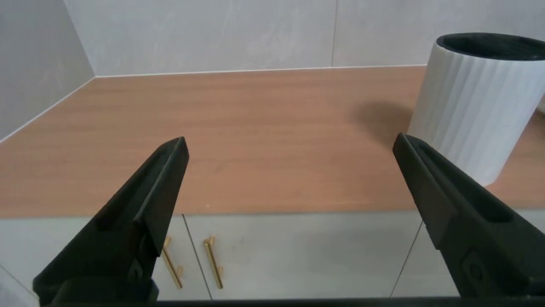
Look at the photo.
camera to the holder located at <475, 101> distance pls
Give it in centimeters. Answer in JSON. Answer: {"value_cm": 35}
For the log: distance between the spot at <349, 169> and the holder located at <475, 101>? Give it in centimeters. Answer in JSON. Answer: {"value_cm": 20}
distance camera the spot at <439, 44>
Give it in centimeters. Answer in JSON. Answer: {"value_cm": 38}
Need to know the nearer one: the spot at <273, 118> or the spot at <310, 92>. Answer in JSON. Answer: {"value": "spot at <273, 118>"}
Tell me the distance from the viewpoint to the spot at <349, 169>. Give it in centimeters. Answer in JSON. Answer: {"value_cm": 47}
